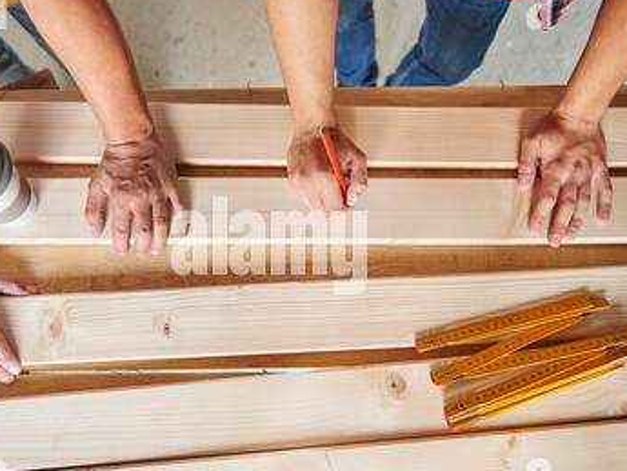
Question: How far does the camera sit from the orange pencil at (333, 160)?
Answer: ~65.0 cm

Question: Camera-wise, the spot at (322, 8) or the spot at (71, 142), which is closer?
Answer: the spot at (322, 8)

Question: I'd like the distance from the camera to the spot at (504, 240).
Answer: ~67.6 cm

Question: The yellow folding ruler at (533, 360) — depth?
Answer: ~63.1 cm

Question: How far away from the viewer does the spot at (413, 357) sit?
Answer: ~64.8 cm

